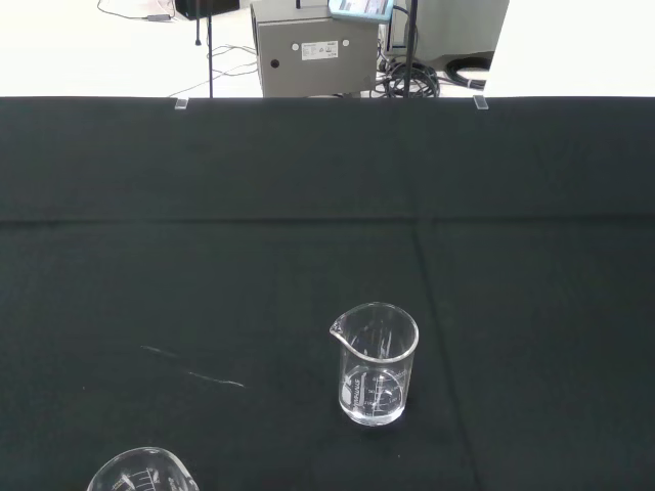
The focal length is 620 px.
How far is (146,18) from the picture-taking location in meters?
3.152

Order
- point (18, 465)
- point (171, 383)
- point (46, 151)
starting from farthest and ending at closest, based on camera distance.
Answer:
1. point (46, 151)
2. point (171, 383)
3. point (18, 465)

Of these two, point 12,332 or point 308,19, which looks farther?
point 308,19

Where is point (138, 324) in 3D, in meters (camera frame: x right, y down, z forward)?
(-0.204, 0.083, 0.669)

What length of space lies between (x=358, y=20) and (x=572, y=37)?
3.478 feet

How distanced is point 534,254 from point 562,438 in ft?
0.851

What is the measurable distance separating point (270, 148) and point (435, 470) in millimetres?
555

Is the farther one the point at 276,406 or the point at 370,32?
the point at 370,32

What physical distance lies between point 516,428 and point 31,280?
54.3 centimetres

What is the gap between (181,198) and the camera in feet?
2.758

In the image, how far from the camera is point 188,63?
2777 mm

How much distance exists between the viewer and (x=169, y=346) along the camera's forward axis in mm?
646

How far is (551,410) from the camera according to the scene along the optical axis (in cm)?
59.7

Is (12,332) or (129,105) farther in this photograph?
(129,105)

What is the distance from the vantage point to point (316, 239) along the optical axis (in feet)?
2.563

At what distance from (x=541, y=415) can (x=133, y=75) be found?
249.0 centimetres

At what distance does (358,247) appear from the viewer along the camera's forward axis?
773 mm

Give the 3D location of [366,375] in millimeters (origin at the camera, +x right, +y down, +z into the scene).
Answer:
(31, 111, 534)

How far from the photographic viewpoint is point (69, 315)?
0.677m

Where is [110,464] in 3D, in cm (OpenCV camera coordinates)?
(-15.2, 15.1, 43.6)

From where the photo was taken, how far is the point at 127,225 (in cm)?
79.6

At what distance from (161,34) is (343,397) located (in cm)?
282.1

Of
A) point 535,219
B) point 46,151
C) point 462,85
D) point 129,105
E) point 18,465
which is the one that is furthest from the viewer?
point 462,85
